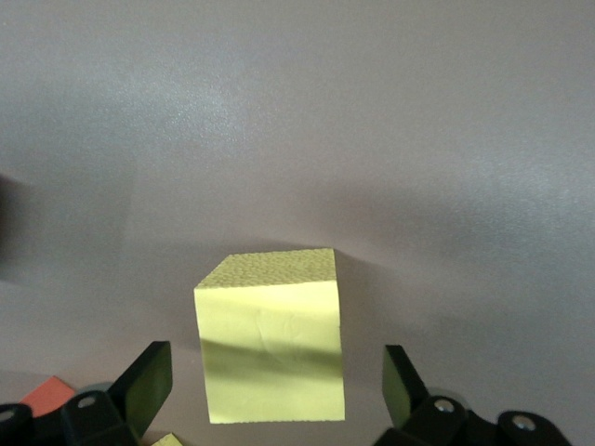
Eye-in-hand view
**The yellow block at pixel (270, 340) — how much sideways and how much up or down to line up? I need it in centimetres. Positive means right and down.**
(-0.2, -1.5)

